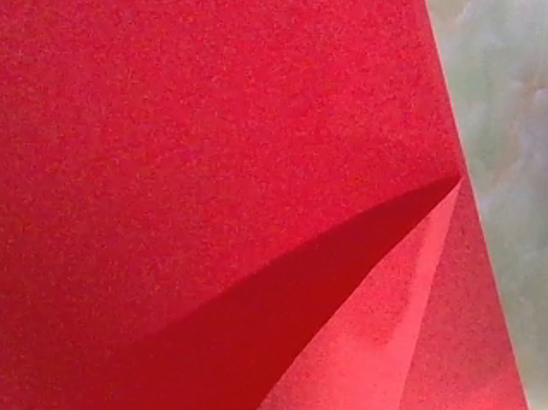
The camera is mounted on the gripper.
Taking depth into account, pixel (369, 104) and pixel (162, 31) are 4.1 cm apart.
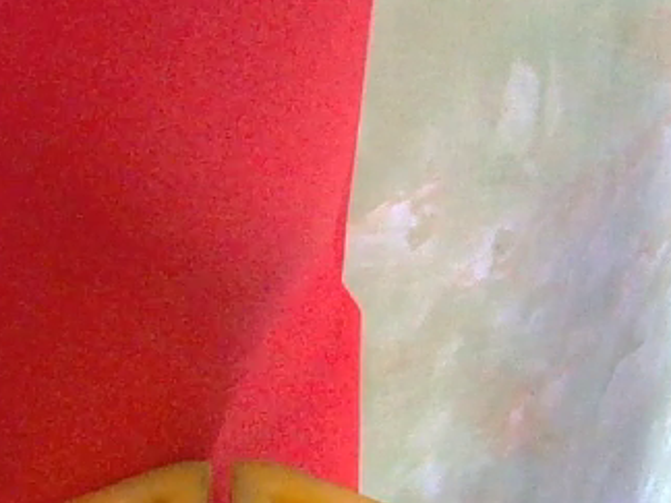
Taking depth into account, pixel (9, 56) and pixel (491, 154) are 9.2 cm apart.
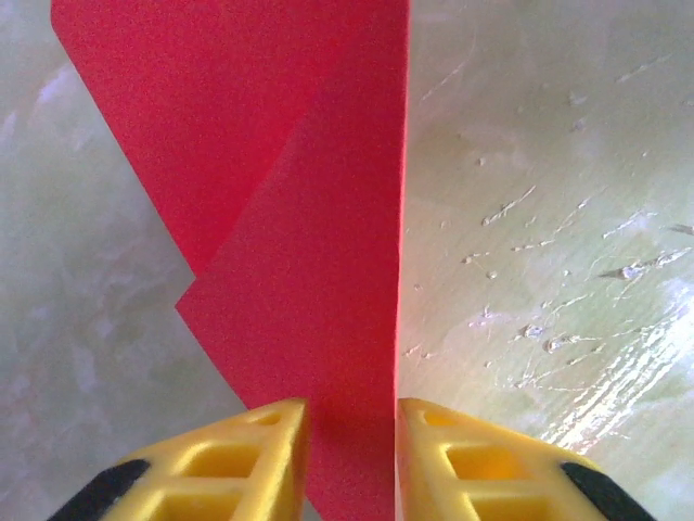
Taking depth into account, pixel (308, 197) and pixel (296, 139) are 1.6 cm apart.
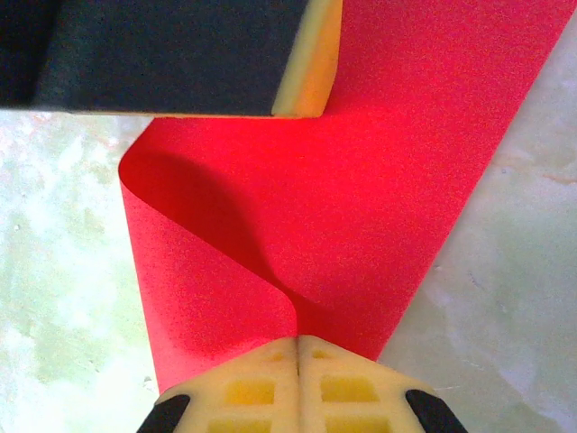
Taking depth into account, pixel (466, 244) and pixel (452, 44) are 5.2 cm apart.
